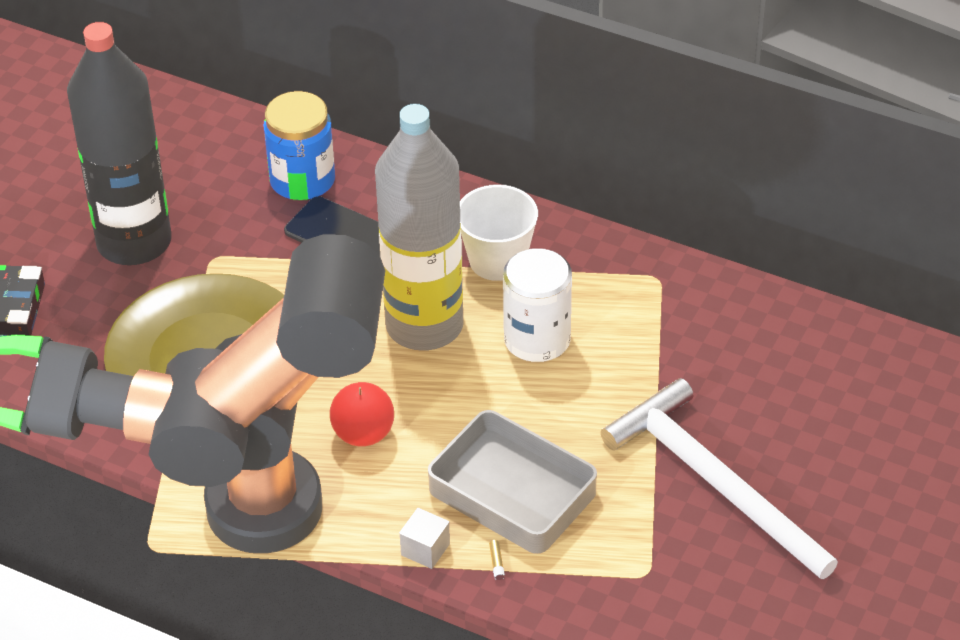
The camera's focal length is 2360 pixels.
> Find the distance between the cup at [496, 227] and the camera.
271 centimetres
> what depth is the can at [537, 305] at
252 centimetres
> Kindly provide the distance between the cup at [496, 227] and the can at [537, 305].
21 centimetres
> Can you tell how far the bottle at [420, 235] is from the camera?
248 centimetres
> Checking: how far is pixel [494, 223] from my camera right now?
270 centimetres
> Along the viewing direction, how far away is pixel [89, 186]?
263 centimetres
